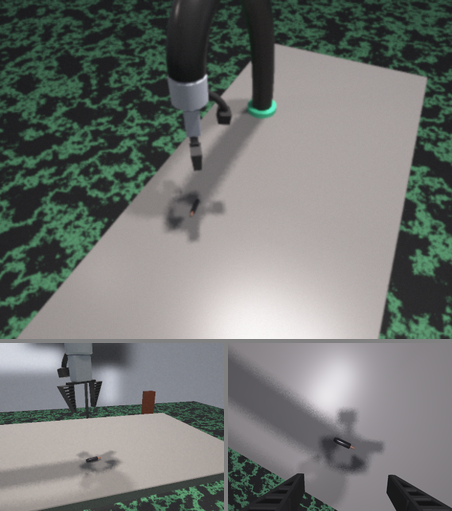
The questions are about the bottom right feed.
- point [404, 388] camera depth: 0.242 m.
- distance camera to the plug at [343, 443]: 0.243 m.
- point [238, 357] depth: 0.221 m.
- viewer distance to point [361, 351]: 0.228 m.
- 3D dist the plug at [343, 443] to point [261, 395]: 0.187 m.
